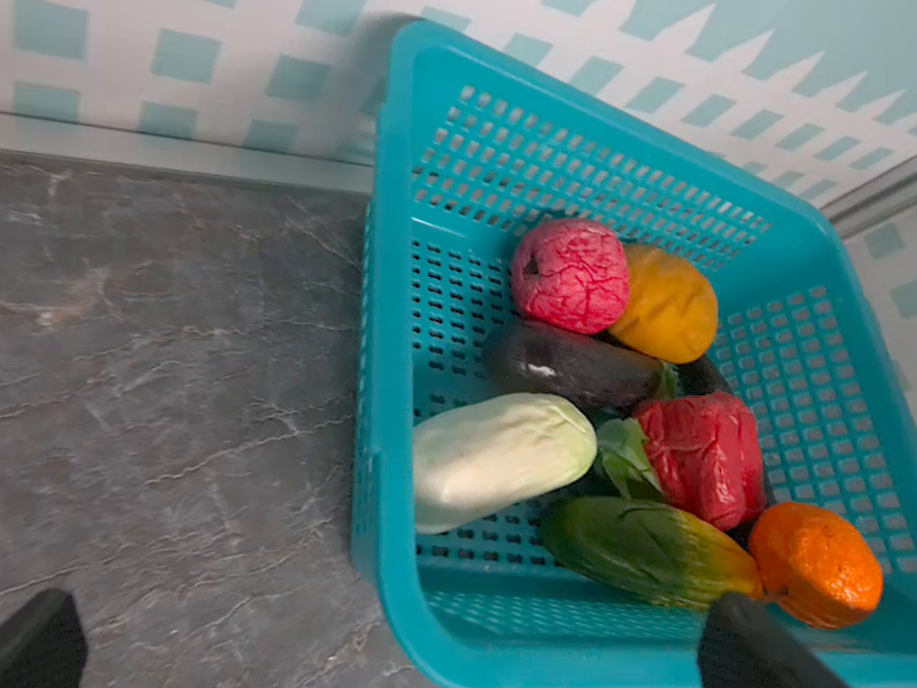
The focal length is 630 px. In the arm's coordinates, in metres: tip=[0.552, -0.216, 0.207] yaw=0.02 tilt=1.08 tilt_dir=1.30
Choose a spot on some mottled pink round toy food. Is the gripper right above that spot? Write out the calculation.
Mottled pink round toy food: at (573, 281)
Where the gripper would land: (146, 664)
Offset right in the image ~ 0.196 m
Offset up in the image ~ 0.178 m
Image right, in the arm's axes = (cos(yaw), sin(yaw)) = (cos(0.02), sin(0.02)) = (1.000, 0.020)
Image up, in the arm's axes = (-sin(yaw), cos(yaw)) = (-0.020, 1.000)
Move = offset right * image right + offset up * image up = 0.196 * (1.000, 0.020) + 0.178 * (-0.020, 1.000) = (0.192, 0.182) m
New position = tip + move = (0.552, -0.216) + (0.192, 0.182) = (0.744, -0.034) m
Length of the move = sqrt(0.192**2 + 0.182**2) = 0.265 m
Lined up (within 0.02 m)? 0.265 >= 0.02, so no
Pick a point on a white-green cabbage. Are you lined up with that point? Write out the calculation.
White-green cabbage: at (503, 449)
Where the gripper would land: (146, 664)
Offset right in the image ~ 0.134 m
Offset up in the image ~ 0.079 m
Image right, in the arm's axes = (cos(yaw), sin(yaw)) = (cos(0.02), sin(0.02)) = (1.000, 0.020)
Image up, in the arm's axes = (-sin(yaw), cos(yaw)) = (-0.020, 1.000)
Move = offset right * image right + offset up * image up = 0.134 * (1.000, 0.020) + 0.079 * (-0.020, 1.000) = (0.132, 0.082) m
New position = tip + move = (0.552, -0.216) + (0.132, 0.082) = (0.684, -0.134) m
Length of the move = sqrt(0.132**2 + 0.082**2) = 0.155 m
Lined up (within 0.02 m)? 0.155 >= 0.02, so no
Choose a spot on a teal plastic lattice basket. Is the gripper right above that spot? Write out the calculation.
Teal plastic lattice basket: at (503, 152)
Where the gripper would land: (146, 664)
Offset right in the image ~ 0.143 m
Offset up in the image ~ 0.237 m
Image right, in the arm's axes = (cos(yaw), sin(yaw)) = (cos(0.02), sin(0.02)) = (1.000, 0.020)
Image up, in the arm's axes = (-sin(yaw), cos(yaw)) = (-0.020, 1.000)
Move = offset right * image right + offset up * image up = 0.143 * (1.000, 0.020) + 0.237 * (-0.020, 1.000) = (0.138, 0.240) m
New position = tip + move = (0.552, -0.216) + (0.138, 0.240) = (0.690, 0.024) m
Length of the move = sqrt(0.138**2 + 0.240**2) = 0.277 m
Lined up (within 0.02 m)? 0.277 >= 0.02, so no
